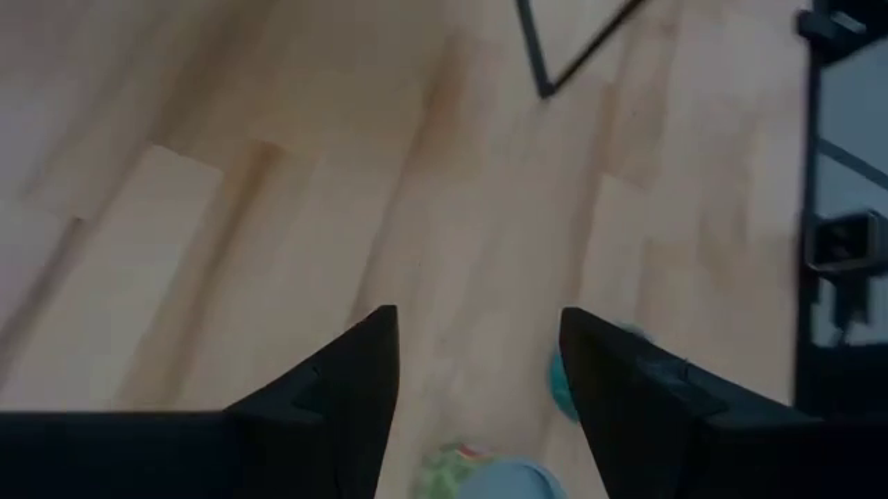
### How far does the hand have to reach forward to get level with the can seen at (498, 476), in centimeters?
6.3

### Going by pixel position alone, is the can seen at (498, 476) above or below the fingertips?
below

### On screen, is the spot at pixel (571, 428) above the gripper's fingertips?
no

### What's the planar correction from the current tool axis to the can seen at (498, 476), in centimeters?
right: 1.4, down: 11.2

